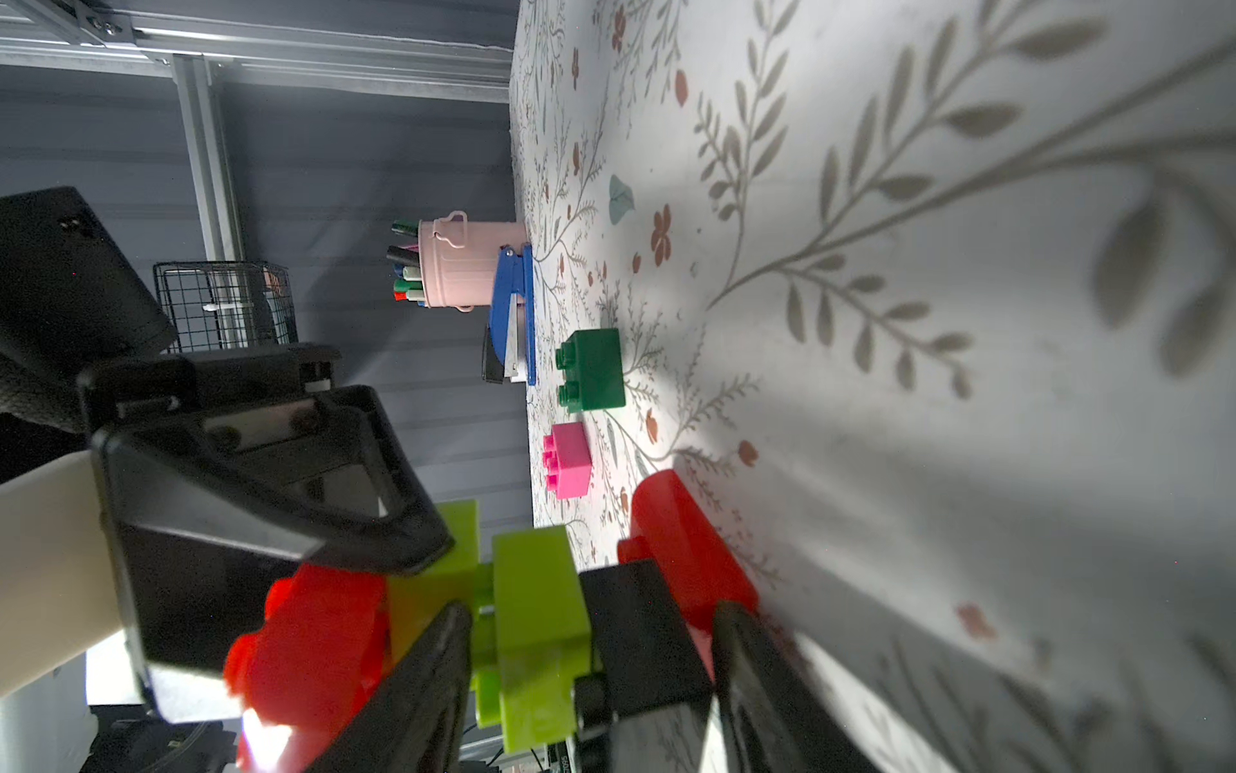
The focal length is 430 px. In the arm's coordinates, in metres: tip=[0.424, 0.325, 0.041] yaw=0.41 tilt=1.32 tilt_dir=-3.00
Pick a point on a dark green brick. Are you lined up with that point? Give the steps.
Dark green brick: pixel (590, 369)
Going straight down, the gripper lands at: (601, 626)
Gap right in the picture ≈ -0.092 m
Gap up in the picture ≈ 0.037 m
Picture right, in the arm's axes = (cos(yaw), sin(yaw)) = (cos(0.41), sin(0.41)) = (0.917, 0.399)
Picture up, in the arm's axes = (-sin(yaw), cos(yaw)) = (-0.399, 0.917)
Move = gap right * picture right + gap up * picture up = -0.092 * (0.917, 0.399) + 0.037 * (-0.399, 0.917) = (-0.099, -0.003) m
New position = tip + move = (0.424, 0.325) + (-0.099, -0.003) = (0.325, 0.322) m
Length of the move = sqrt((-0.099)^2 + (-0.003)^2) = 0.099 m
Lined up (within 0.02 m)? 0.099 >= 0.02, so no
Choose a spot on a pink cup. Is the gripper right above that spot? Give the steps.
Pink cup: pixel (468, 263)
Going straight down, the gripper lands at: (601, 626)
Gap right in the picture ≈ -0.424 m
Gap up in the picture ≈ 0.089 m
Picture right, in the arm's axes = (cos(yaw), sin(yaw)) = (cos(0.41), sin(0.41)) = (0.917, 0.399)
Picture up, in the arm's axes = (-sin(yaw), cos(yaw)) = (-0.399, 0.917)
Move = gap right * picture right + gap up * picture up = -0.424 * (0.917, 0.399) + 0.089 * (-0.399, 0.917) = (-0.424, -0.088) m
New position = tip + move = (0.424, 0.325) + (-0.424, -0.088) = (0.000, 0.237) m
Length of the move = sqrt((-0.424)^2 + (-0.088)^2) = 0.433 m
Lined up (within 0.02 m)? 0.433 >= 0.02, so no
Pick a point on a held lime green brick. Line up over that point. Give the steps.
Held lime green brick: pixel (460, 531)
Going straight down, the gripper lands at: (601, 626)
Gap right in the picture ≈ -0.026 m
Gap up in the picture ≈ 0.011 m
Picture right, in the arm's axes = (cos(yaw), sin(yaw)) = (cos(0.41), sin(0.41)) = (0.917, 0.399)
Picture up, in the arm's axes = (-sin(yaw), cos(yaw)) = (-0.399, 0.917)
Move = gap right * picture right + gap up * picture up = -0.026 * (0.917, 0.399) + 0.011 * (-0.399, 0.917) = (-0.028, 0.000) m
New position = tip + move = (0.424, 0.325) + (-0.028, 0.000) = (0.396, 0.325) m
Length of the move = sqrt((-0.028)^2 + 0.000^2) = 0.028 m
Lined up already (within 0.02 m)? 0.028 >= 0.02, so no
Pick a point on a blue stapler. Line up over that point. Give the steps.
Blue stapler: pixel (512, 321)
Going straight down, the gripper lands at: (601, 626)
Gap right in the picture ≈ -0.390 m
Gap up in the picture ≈ 0.032 m
Picture right, in the arm's axes = (cos(yaw), sin(yaw)) = (cos(0.41), sin(0.41)) = (0.917, 0.399)
Picture up, in the arm's axes = (-sin(yaw), cos(yaw)) = (-0.399, 0.917)
Move = gap right * picture right + gap up * picture up = -0.390 * (0.917, 0.399) + 0.032 * (-0.399, 0.917) = (-0.370, -0.126) m
New position = tip + move = (0.424, 0.325) + (-0.370, -0.126) = (0.054, 0.199) m
Length of the move = sqrt((-0.370)^2 + (-0.126)^2) = 0.391 m
Lined up already (within 0.02 m)? 0.391 >= 0.02, so no
